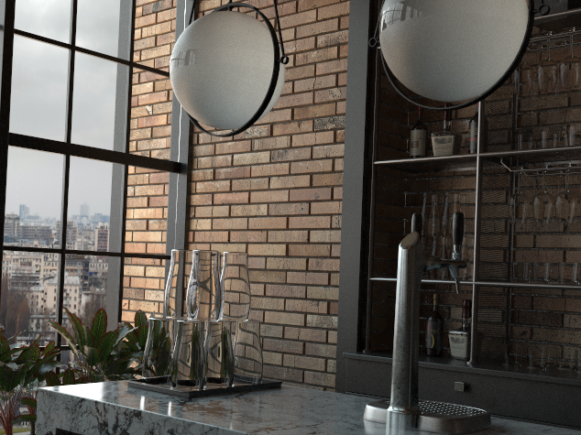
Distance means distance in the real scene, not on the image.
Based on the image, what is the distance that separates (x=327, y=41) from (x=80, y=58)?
131 cm

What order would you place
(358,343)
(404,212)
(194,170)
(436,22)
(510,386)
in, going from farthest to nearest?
(194,170)
(404,212)
(358,343)
(510,386)
(436,22)

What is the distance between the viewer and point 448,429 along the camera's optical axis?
6.16ft

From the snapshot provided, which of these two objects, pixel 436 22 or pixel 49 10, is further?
pixel 49 10

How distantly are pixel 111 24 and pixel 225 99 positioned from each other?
2468 millimetres

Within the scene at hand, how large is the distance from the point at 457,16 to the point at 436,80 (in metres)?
0.15

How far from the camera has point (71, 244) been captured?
13.9ft

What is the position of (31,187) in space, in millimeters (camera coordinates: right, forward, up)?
(-1309, 4073, 153)

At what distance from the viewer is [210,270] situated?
7.81 ft

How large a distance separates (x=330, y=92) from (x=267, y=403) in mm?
2294

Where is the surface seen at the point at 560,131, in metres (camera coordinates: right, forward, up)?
(1.24, 3.81, 0.39)

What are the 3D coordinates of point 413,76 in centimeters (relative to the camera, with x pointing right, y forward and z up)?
(28, 187, 32)

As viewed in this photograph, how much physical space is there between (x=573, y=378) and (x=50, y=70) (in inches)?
114

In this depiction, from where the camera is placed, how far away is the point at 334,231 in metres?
4.10

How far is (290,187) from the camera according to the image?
169 inches

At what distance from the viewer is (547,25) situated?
12.0ft

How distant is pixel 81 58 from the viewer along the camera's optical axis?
4.32 meters

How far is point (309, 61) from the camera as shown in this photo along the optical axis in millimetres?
4294

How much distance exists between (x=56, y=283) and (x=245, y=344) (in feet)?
6.55

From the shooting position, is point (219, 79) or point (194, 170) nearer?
point (219, 79)

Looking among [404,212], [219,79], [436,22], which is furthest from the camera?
[404,212]

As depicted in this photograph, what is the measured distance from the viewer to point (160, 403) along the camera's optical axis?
83.8 inches

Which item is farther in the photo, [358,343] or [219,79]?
[358,343]
